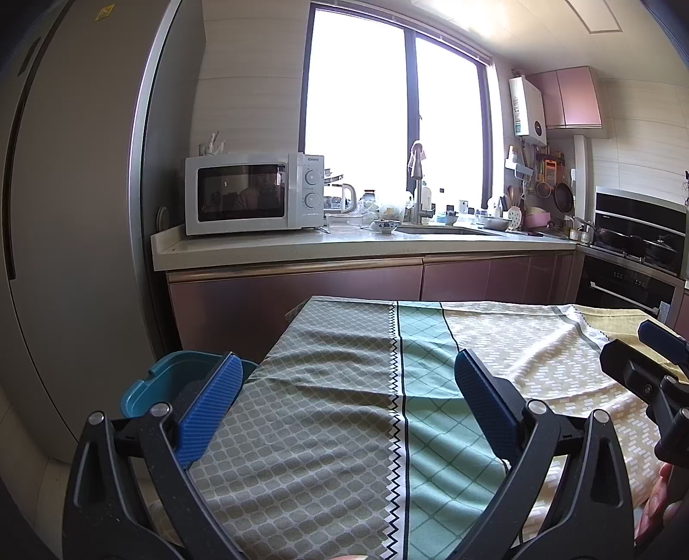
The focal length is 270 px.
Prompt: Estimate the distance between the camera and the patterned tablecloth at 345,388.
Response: 25.8 cm

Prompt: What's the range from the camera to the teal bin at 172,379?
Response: 35.3 cm

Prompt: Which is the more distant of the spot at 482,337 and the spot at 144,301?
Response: the spot at 144,301

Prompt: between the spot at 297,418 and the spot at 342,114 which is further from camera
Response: the spot at 342,114

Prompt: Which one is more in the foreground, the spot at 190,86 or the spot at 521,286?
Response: the spot at 190,86

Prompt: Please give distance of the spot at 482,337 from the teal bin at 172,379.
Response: 51.4 cm

